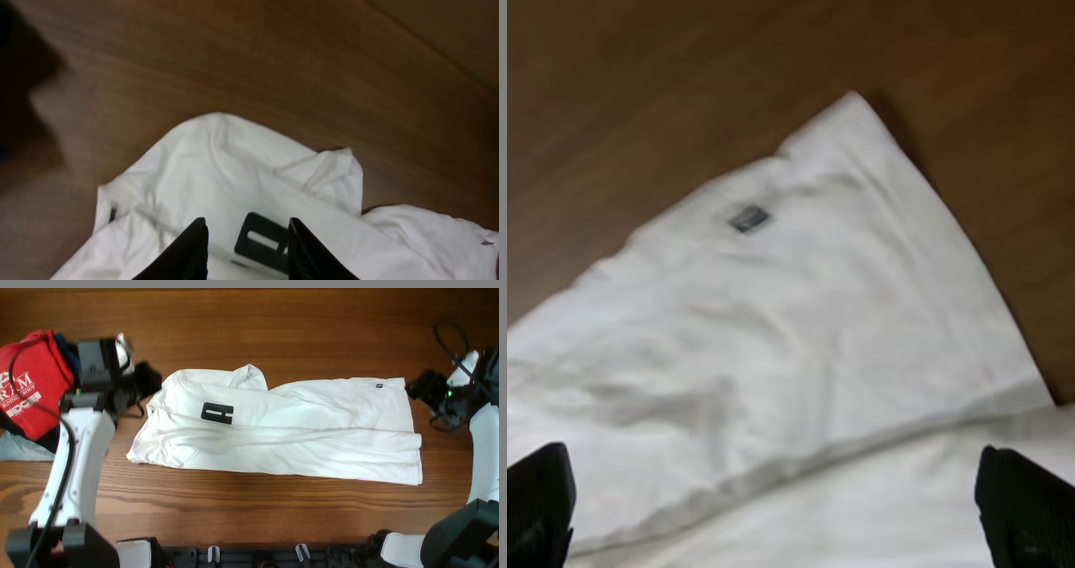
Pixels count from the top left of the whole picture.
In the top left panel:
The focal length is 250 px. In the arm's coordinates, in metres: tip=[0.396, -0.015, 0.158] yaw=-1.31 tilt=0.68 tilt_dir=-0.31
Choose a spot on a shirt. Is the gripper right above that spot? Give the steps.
Shirt: pixel (210, 168)
Where the gripper would land: (179, 189)
Offset right in the image ≈ 0.033 m
Offset up in the image ≈ 0.022 m
Image right, in the arm's axes = (cos(yaw), sin(yaw)) = (cos(-1.31), sin(-1.31)) = (0.258, -0.966)
Image up, in the arm's axes = (-sin(yaw), cos(yaw)) = (0.966, 0.258)
Move = offset right × image right + offset up × image up = 0.033 × (0.258, -0.966) + 0.022 × (0.966, 0.258) = (0.030, -0.026) m
Target = tip + move = (0.396, -0.015) + (0.030, -0.026) = (0.426, -0.041) m
Length of the move = √(0.030² + (-0.026)²) = 0.040 m
Lined up (within 0.02 m)? 0.040 ≥ 0.02, so no
